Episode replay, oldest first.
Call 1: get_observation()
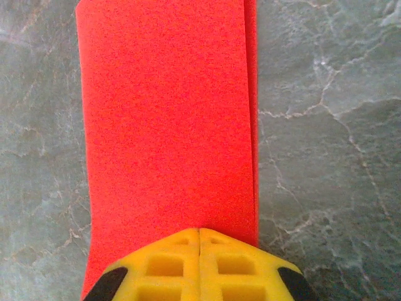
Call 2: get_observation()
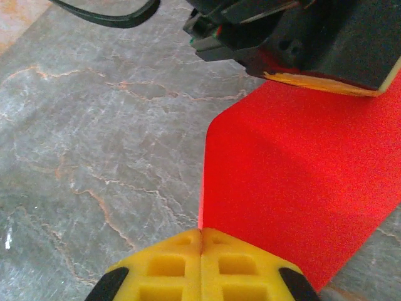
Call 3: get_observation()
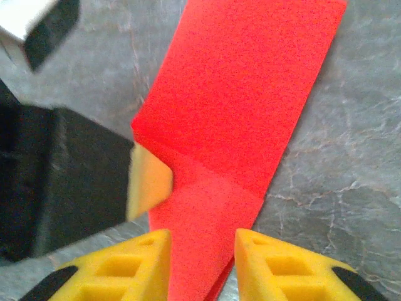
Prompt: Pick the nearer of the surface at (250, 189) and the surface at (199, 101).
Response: surface at (250, 189)

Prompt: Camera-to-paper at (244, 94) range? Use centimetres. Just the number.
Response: 13.5

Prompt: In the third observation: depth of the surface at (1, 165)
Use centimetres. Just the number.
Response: 9.3

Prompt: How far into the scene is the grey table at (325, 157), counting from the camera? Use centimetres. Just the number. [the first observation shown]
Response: 6.6

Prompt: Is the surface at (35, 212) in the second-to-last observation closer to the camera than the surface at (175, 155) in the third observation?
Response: no

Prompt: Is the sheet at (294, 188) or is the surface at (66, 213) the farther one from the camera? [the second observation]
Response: surface at (66, 213)

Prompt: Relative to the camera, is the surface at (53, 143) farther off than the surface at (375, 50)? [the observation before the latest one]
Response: yes

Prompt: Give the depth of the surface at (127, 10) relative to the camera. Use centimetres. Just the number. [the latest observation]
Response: 19.3

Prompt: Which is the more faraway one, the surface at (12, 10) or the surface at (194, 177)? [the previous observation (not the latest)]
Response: surface at (12, 10)

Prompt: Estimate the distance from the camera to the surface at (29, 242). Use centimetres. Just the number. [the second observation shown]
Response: 20.0

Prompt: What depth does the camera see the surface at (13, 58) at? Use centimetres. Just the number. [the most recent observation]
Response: 11.7

